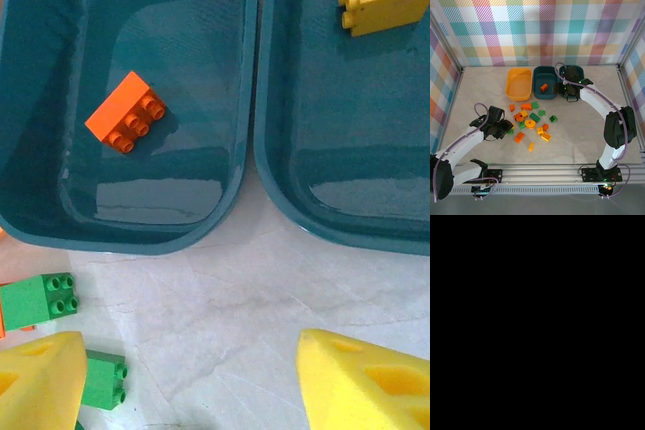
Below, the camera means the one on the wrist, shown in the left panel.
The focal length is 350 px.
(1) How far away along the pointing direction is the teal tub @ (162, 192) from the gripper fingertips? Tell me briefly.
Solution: About 16.3 cm, forward only.
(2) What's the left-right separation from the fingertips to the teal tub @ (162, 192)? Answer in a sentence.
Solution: It comes to 1.7 cm to the left.
